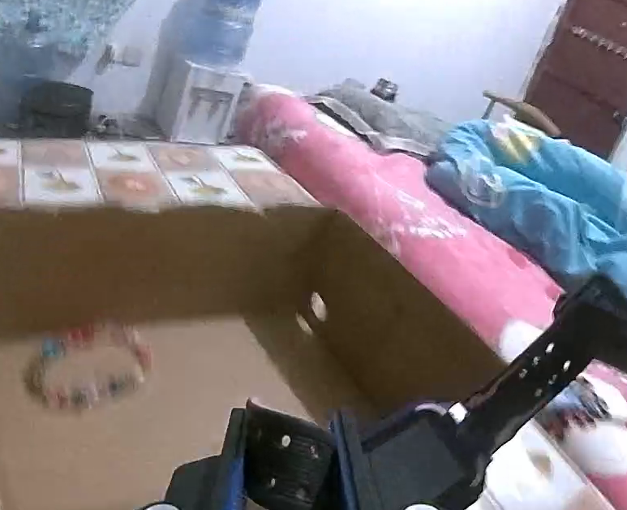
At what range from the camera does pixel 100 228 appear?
0.32 meters

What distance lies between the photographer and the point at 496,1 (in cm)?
259.2

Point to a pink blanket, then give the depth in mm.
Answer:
[411, 240], 671 mm

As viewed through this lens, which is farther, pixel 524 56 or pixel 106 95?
pixel 524 56

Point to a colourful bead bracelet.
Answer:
(91, 374)

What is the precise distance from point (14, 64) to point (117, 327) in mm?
1857

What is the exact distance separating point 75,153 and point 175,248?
0.37 meters

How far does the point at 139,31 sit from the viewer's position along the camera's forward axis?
1.92 metres

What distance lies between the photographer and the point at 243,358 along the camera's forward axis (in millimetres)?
395

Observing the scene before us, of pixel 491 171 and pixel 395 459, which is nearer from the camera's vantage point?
pixel 395 459

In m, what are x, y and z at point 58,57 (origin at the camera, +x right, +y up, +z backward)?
(-1.054, 0.859, -1.788)

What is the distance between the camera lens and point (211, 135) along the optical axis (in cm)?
212.5

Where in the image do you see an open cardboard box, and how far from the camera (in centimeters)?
(143, 265), 35.5 centimeters

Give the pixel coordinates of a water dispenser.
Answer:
(208, 54)

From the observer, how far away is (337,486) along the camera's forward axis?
96 mm

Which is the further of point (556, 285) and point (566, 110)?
point (566, 110)

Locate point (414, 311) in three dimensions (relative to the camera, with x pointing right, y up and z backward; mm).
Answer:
(76, -42, -368)

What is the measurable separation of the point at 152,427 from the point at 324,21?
231.3 cm

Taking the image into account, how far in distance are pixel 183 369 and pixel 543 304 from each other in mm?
517

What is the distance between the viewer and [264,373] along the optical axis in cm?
38.8

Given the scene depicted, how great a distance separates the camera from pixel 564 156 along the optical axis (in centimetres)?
89.7
